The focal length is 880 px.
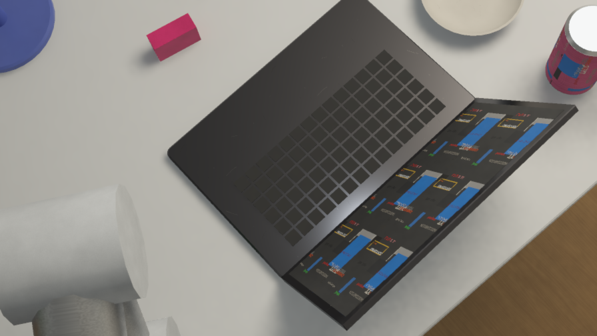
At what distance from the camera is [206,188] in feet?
3.596

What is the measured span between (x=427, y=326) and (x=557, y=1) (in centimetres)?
46.5

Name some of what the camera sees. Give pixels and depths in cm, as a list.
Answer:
- block (174, 37): 113.7 cm
- can (575, 53): 101.5 cm
- laptop (356, 157): 109.4 cm

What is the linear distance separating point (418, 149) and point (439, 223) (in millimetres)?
210

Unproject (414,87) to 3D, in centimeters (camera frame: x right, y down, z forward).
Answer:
(14.8, -10.3, 111.8)

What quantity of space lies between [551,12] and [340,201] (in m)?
0.380

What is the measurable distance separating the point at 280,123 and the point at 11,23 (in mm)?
397

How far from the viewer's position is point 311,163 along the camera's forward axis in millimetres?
1096

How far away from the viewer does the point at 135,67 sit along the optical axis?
1169 millimetres

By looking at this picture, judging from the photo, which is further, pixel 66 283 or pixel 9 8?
pixel 9 8

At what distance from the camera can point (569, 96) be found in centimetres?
111.4

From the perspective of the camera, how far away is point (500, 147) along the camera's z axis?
94.8 cm

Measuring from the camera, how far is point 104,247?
759 millimetres

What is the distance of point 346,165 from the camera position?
1092 millimetres

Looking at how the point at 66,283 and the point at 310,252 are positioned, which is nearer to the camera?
the point at 66,283

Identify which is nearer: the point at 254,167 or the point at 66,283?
the point at 66,283

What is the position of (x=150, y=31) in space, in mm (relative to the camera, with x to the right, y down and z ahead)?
(-200, -185, 1184)

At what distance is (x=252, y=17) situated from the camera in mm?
1180
